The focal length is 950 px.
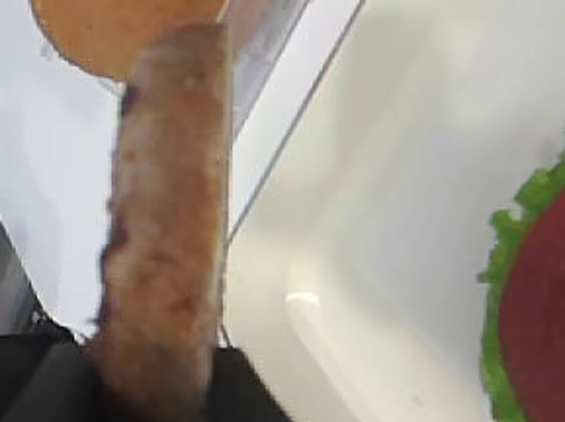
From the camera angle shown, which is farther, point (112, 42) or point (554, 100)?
point (112, 42)

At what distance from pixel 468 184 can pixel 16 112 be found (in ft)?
1.08

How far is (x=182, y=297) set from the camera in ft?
0.35

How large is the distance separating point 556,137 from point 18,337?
33.1 cm

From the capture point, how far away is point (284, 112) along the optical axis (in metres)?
0.36

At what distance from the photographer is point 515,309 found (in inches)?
9.72

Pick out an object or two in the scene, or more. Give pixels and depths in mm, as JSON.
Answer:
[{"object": "patty", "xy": [167, 208], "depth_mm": 110}]

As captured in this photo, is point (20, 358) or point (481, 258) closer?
point (481, 258)

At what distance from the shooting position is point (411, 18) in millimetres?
306

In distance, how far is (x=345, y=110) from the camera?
0.32 metres

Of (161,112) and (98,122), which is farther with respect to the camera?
(98,122)

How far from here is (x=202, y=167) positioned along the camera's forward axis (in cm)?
11.2

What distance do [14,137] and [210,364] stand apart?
1.521 feet

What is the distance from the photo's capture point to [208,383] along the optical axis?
0.349 ft

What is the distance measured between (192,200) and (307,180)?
0.731 feet

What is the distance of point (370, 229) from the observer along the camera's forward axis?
32.7cm

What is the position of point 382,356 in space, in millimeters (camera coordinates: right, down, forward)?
(32, 48, 319)

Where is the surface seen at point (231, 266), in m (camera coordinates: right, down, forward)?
(-0.018, 0.020, 0.342)
